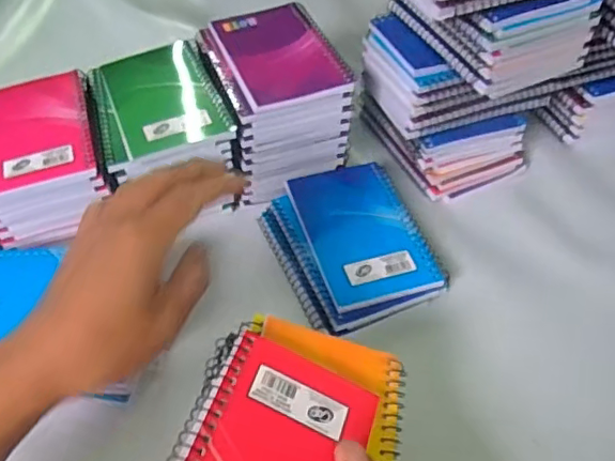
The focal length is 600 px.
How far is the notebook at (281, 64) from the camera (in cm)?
49.8
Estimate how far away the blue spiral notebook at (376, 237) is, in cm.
47.1
